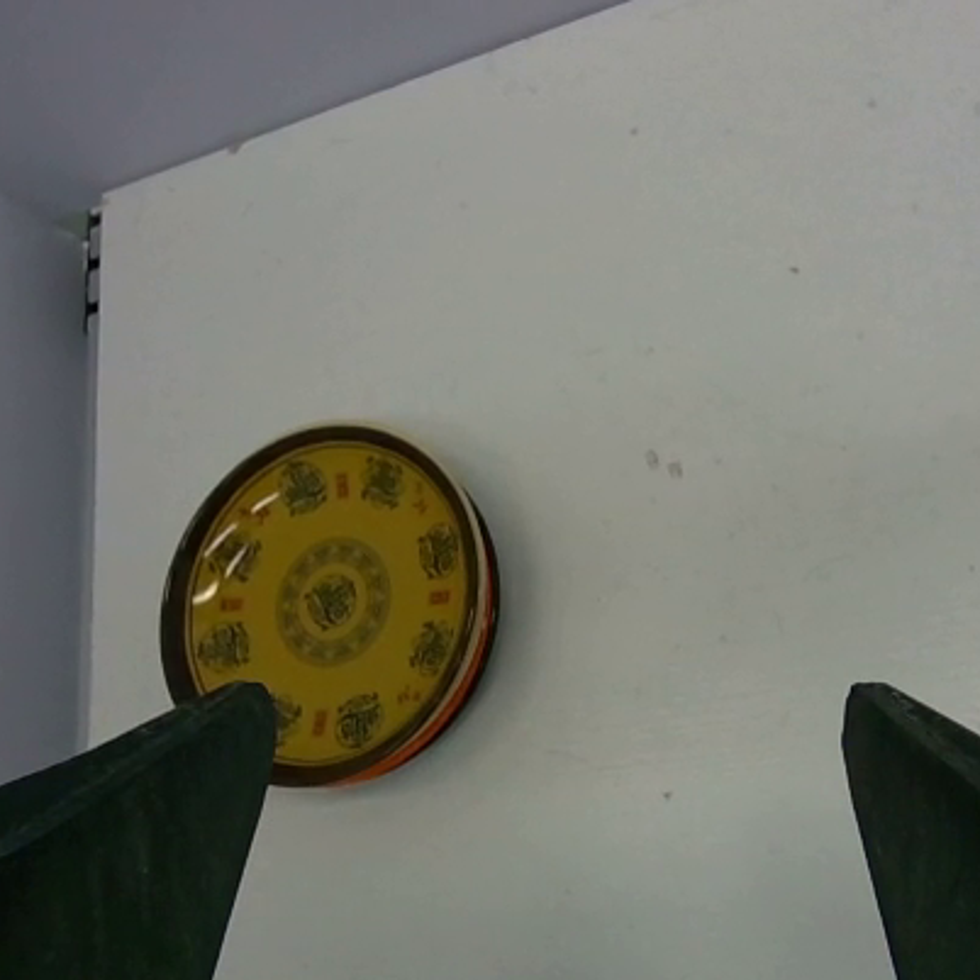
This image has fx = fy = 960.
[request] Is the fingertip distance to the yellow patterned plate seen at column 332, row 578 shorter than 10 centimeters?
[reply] no
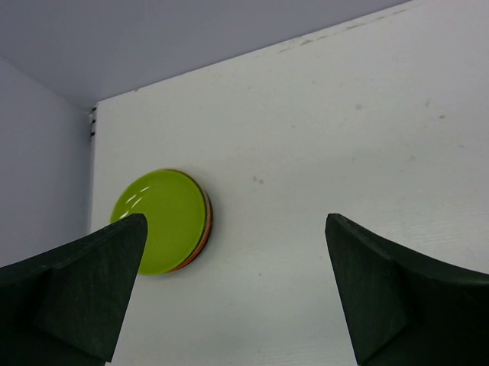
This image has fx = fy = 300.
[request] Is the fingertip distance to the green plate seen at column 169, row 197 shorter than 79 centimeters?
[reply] yes
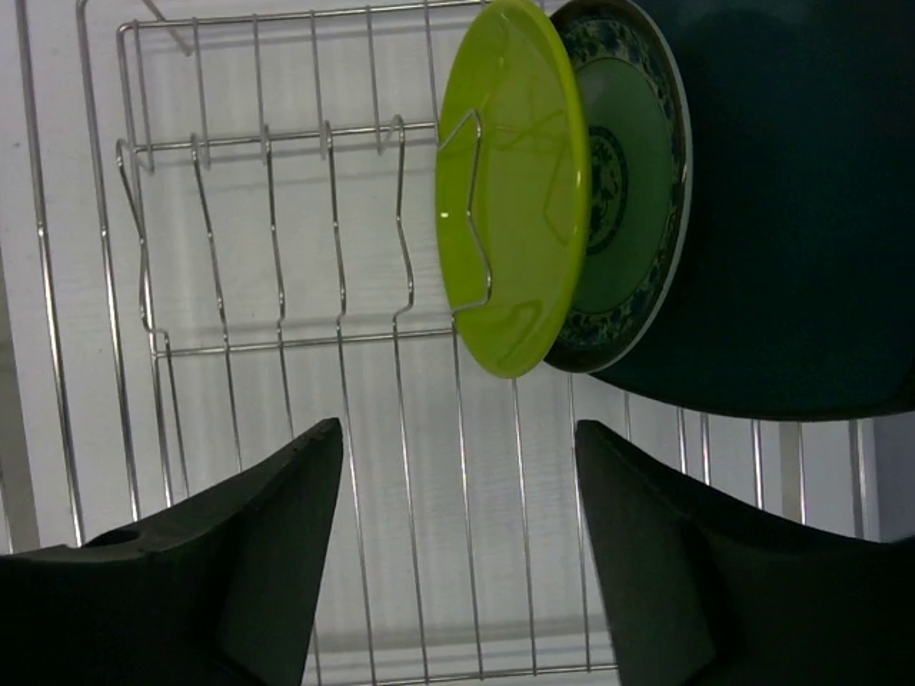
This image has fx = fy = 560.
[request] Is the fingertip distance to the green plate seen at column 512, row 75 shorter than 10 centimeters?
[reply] no
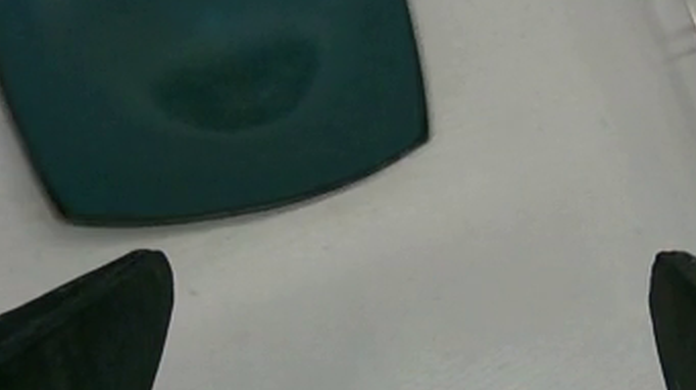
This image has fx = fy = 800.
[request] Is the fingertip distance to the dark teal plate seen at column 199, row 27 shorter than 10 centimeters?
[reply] no
